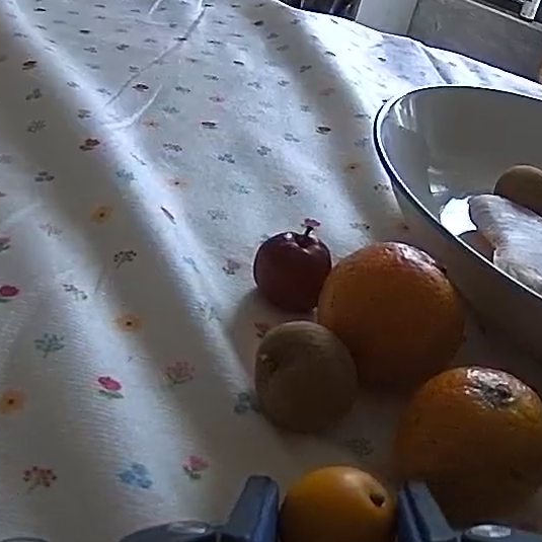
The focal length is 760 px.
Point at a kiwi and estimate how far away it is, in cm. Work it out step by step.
Position in the image: (307, 386)
Edges: (305, 321), (305, 432)
Span in the image = 432 − 321 = 111 px
Real span ≈ 2.8 cm
Distance = focal length × real span ÷ span in the image = 760 × 2.8 ÷ 111 = 19.2 cm
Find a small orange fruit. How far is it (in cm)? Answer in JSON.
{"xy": [335, 519], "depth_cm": 14.4}
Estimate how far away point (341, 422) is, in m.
0.196
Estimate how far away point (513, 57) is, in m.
2.620
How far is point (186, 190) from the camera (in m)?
0.272
